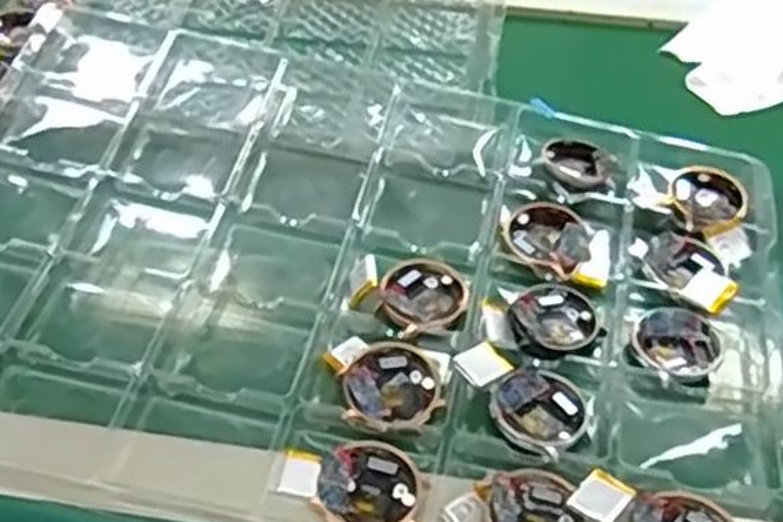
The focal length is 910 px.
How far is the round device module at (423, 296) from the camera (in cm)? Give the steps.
Edges: (377, 295), (469, 295)
Real span ≈ 4.7 cm
Apparent span = 469 − 377 = 92 px
Depth = focal length × real span / apparent span = 910 × 4.7 / 92 = 46.5 cm
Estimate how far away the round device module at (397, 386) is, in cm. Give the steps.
Edges: (340, 384), (442, 384)
Real span ≈ 4.8 cm
Apparent span = 442 − 340 = 102 px
Depth = focal length × real span / apparent span = 910 × 4.8 / 102 = 42.8 cm
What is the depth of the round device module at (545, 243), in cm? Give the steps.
Edges: (502, 239), (591, 239)
Real span ≈ 4.8 cm
Apparent span = 591 − 502 = 89 px
Depth = focal length × real span / apparent span = 910 × 4.8 / 89 = 49.1 cm
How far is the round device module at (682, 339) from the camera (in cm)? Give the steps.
Edges: (632, 344), (721, 344)
Real span ≈ 4.4 cm
Apparent span = 721 − 632 = 89 px
Depth = focal length × real span / apparent span = 910 × 4.4 / 89 = 45.0 cm
